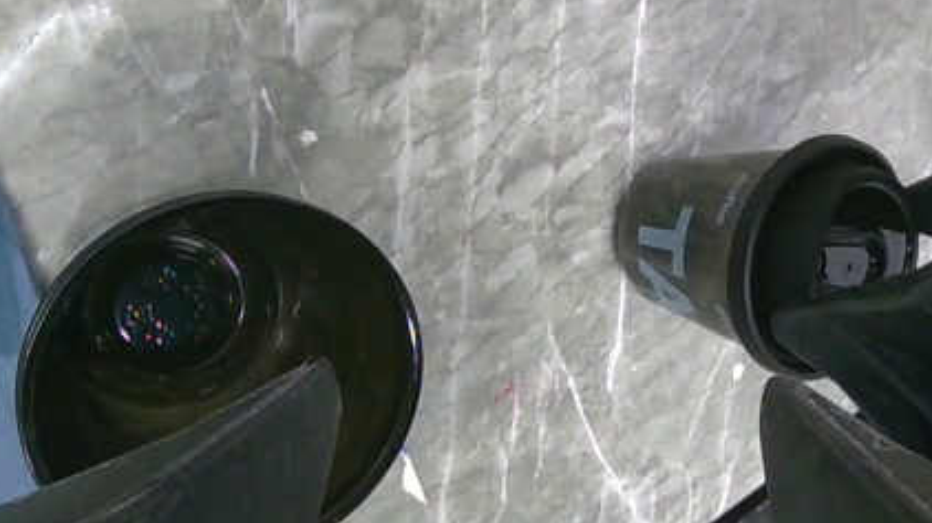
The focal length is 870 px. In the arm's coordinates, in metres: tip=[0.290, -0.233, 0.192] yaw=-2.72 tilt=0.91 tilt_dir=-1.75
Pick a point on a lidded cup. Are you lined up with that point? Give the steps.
Lidded cup: at (690, 243)
Going straight down, the gripper lands at: (300, 285)
Offset right in the image ≈ 0.143 m
Offset up in the image ≈ 0.005 m
Image right, in the arm's axes = (cos(yaw), sin(yaw)) = (cos(-2.72), sin(-2.72)) = (-0.912, -0.409)
Image up, in the arm's axes = (-sin(yaw), cos(yaw)) = (0.409, -0.912)
Move = offset right × image right + offset up × image up = 0.143 × (-0.912, -0.409) + 0.005 × (0.409, -0.912) = (-0.128, -0.063) m
Goal = tip + move = (0.290, -0.233) + (-0.128, -0.063) = (0.162, -0.296) m
Length of the move = √((-0.128)² + (-0.063)²) = 0.143 m
Lined up (within 0.02 m)? 0.143 ≥ 0.02, so no
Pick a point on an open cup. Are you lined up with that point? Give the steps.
Open cup: at (208, 332)
Going straight down, the gripper lands at: (300, 285)
Offset right in the image ≈ -0.018 m
Offset up in the image ≈ -0.020 m
Image right, in the arm's axes = (cos(yaw), sin(yaw)) = (cos(-2.72), sin(-2.72)) = (-0.912, -0.409)
Image up, in the arm's axes = (-sin(yaw), cos(yaw)) = (0.409, -0.912)
Move = offset right × image right + offset up × image up = -0.018 × (-0.912, -0.409) + (-0.020) × (0.409, -0.912) = (0.008, 0.026) m
Goal = tip + move = (0.290, -0.233) + (0.008, 0.026) = (0.298, -0.207) m
Length of the move = √(0.008² + 0.026²) = 0.027 m
Lined up (within 0.02 m)? 0.027 ≥ 0.02, so no
